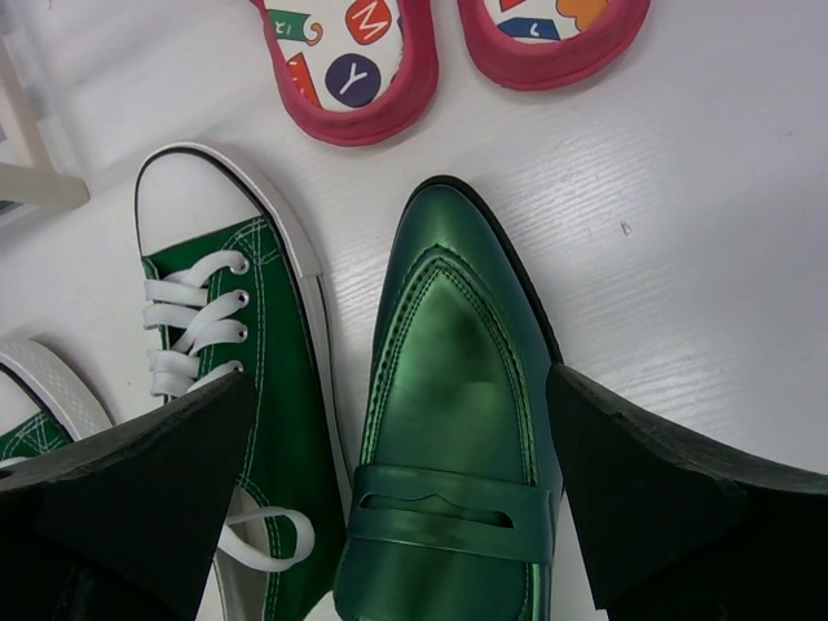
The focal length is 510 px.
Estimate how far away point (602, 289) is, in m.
0.262
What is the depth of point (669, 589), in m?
0.078
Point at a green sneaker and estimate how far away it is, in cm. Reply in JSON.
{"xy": [230, 264], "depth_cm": 25.1}
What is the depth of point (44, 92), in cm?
31.4
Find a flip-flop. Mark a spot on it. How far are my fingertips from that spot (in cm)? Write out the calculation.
Where the fingertips would meet: at (398, 380), depth: about 14.9 cm
Flip-flop: at (355, 61), depth: about 23.7 cm
Forward = object depth - fingertip depth = 23.7 - 14.9 = 8.8 cm
Right of the fingertips: about -2.3 cm
Down from the fingertips: about -13.7 cm
Straight-line distance = sqrt(forward^2 + right^2 + down^2) = sqrt(8.8^2 + (-2.3)^2 + (-13.7)^2) = 16.4 cm
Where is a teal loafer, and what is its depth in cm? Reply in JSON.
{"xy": [458, 485], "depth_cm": 21.2}
